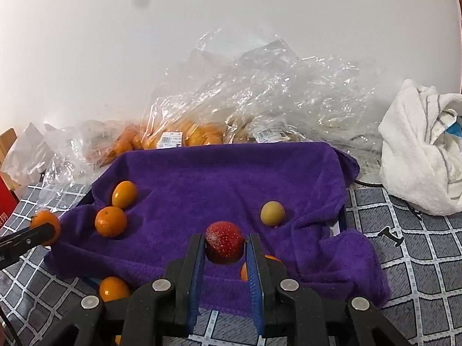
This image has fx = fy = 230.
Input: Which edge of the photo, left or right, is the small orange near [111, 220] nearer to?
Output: Left.
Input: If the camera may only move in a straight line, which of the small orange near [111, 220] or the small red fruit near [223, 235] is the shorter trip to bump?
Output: The small red fruit.
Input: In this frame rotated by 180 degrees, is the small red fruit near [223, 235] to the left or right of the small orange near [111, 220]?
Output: Left.
